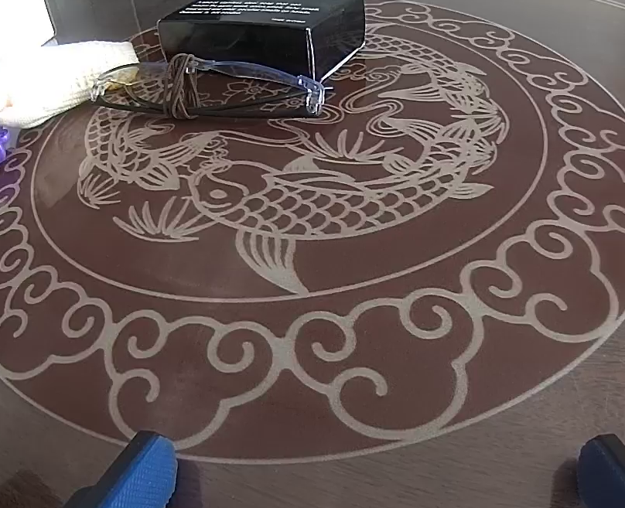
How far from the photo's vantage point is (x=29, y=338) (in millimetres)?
146

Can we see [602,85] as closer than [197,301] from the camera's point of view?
No

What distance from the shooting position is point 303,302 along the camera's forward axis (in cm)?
14.4

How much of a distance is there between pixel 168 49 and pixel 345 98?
11.5cm

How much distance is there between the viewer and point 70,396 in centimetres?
13.0

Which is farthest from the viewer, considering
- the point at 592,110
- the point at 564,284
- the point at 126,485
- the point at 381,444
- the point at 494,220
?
the point at 592,110

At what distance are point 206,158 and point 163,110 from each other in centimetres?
4.6

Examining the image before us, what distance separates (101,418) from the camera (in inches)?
4.89

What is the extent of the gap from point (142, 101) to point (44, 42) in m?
0.254

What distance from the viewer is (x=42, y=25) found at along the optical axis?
35.9 centimetres

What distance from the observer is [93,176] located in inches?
8.00

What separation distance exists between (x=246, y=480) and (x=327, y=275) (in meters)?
0.068

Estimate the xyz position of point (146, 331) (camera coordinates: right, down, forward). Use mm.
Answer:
(-53, 23, 143)

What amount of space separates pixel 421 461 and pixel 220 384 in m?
0.059

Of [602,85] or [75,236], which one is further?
[602,85]

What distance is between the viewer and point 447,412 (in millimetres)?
116

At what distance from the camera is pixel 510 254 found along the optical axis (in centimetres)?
14.9

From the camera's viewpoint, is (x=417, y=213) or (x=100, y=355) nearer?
(x=100, y=355)

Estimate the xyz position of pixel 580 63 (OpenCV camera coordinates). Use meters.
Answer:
(0.159, -0.122, 0.243)

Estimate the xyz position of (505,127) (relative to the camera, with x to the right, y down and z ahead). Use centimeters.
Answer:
(8.5, -5.9, 19.7)

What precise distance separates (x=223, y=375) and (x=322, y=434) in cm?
3.3

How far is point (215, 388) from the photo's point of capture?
12.8 cm

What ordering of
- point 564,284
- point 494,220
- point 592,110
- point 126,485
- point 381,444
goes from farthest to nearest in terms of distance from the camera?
point 592,110, point 494,220, point 564,284, point 381,444, point 126,485
